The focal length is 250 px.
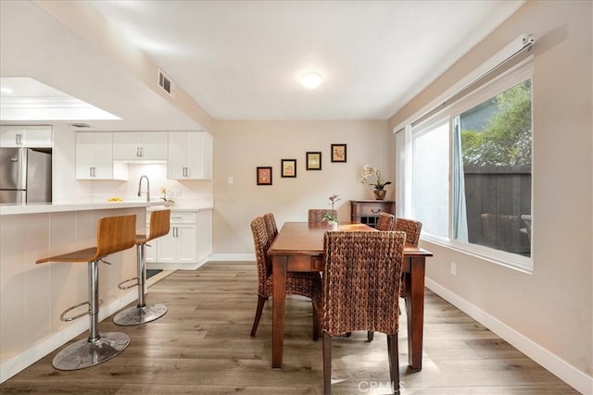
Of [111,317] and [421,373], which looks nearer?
[421,373]

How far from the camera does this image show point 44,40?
1.64m

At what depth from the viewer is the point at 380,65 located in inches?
98.8

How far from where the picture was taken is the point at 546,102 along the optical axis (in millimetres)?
1590

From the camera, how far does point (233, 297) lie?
2701mm

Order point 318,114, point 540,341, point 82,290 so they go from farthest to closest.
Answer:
point 318,114 > point 82,290 > point 540,341

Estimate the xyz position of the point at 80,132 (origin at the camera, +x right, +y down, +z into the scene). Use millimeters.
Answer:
(-3456, -1036, 3914)

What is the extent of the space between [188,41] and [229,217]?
9.12ft

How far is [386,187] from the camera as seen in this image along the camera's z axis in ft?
14.0

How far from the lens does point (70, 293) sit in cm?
187

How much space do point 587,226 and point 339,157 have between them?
318 centimetres

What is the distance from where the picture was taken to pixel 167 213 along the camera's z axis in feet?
8.29

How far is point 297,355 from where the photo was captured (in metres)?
1.70

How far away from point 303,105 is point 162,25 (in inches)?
81.3

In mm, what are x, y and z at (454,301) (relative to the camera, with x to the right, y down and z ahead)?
(1599, 1051, 2480)

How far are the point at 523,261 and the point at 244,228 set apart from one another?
359 cm

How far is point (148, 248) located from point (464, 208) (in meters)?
4.18

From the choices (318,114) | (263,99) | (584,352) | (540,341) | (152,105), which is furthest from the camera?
(318,114)

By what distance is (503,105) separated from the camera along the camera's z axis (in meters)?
2.02

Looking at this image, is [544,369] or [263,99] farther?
[263,99]

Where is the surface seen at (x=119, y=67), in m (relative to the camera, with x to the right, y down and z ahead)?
(-1.46, -1.07, 2.01)

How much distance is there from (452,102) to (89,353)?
3812 millimetres

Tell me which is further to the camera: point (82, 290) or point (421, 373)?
point (82, 290)
